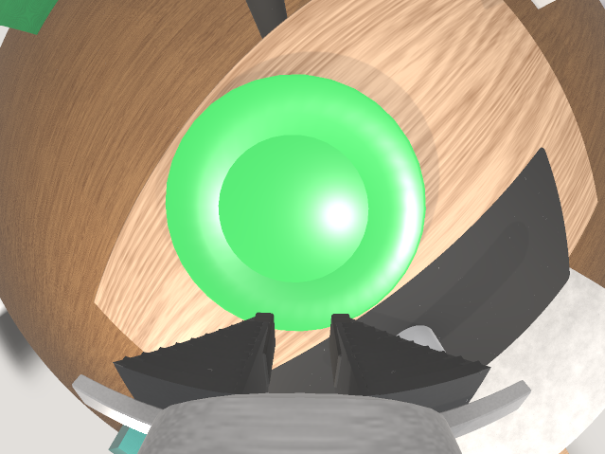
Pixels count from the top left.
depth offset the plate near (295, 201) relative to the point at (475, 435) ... -4.5 inches
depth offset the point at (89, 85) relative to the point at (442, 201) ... 20.8 inches
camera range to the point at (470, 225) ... 9.3 inches
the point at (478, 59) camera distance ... 7.1 inches
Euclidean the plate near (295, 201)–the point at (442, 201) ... 6.3 inches
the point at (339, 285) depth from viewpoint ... 9.8 inches
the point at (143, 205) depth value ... 9.6 inches
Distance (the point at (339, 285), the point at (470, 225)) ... 6.8 inches
